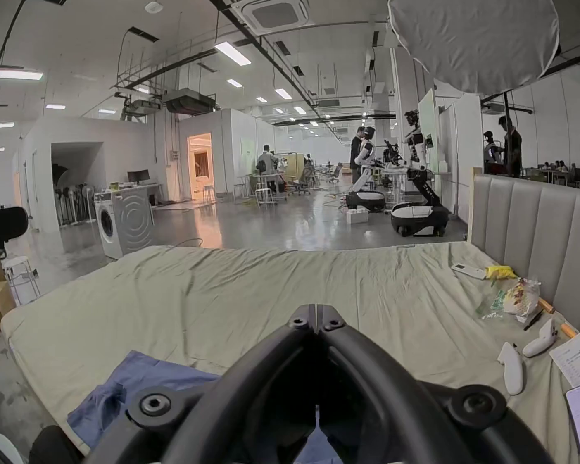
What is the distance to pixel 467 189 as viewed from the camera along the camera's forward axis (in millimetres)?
2443

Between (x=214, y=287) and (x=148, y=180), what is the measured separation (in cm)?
768.8

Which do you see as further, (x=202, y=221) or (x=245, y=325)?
(x=202, y=221)

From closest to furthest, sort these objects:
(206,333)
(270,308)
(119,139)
(206,333) → (270,308) → (119,139)

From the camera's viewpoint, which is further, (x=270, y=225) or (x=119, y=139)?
(x=119, y=139)

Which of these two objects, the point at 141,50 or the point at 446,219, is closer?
the point at 446,219

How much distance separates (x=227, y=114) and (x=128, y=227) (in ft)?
18.790

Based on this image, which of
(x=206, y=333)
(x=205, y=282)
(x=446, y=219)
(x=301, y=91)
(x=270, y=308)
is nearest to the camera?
(x=206, y=333)

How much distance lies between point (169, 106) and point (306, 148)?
4740 millimetres

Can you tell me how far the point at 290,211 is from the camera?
16.098 ft

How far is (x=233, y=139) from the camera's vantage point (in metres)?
7.027

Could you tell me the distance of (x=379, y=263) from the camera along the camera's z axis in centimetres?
93.0

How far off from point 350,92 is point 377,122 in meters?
1.557

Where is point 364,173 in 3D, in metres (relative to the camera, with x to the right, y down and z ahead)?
(1.331, -1.038, 3.934)

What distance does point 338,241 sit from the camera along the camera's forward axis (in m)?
2.805

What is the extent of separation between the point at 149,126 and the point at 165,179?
2052 mm

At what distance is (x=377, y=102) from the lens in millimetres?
6399

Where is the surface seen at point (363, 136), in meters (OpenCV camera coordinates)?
(1.379, -1.798, 4.024)

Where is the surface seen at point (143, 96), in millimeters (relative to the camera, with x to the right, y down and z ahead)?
(-5099, -4298, 6031)

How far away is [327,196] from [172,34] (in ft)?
21.502

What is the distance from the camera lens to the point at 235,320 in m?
0.656

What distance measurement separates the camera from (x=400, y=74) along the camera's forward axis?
4.653 m

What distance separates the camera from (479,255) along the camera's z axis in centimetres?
79.6
